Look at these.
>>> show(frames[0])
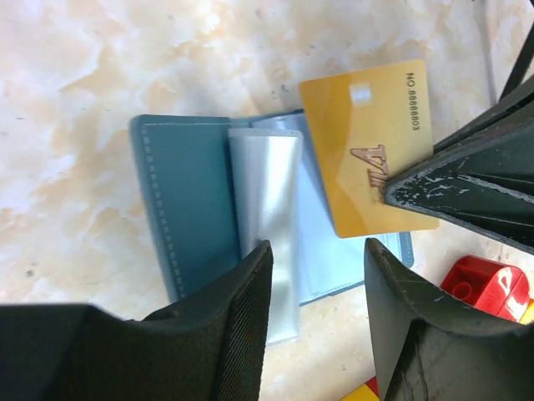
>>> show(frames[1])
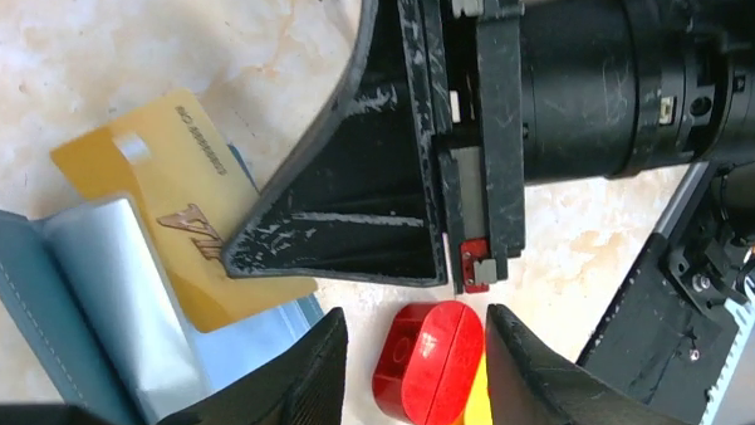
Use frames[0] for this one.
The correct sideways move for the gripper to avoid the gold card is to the left.
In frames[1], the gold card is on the left.
